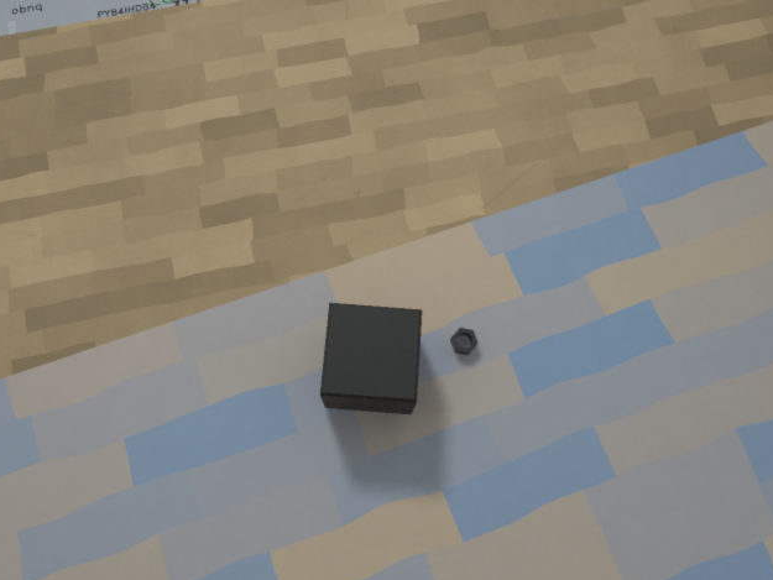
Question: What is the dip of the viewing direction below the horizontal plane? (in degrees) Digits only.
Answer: 72

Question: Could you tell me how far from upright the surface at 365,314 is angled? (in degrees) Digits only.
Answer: 90

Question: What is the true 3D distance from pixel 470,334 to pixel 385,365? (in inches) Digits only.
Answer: 2

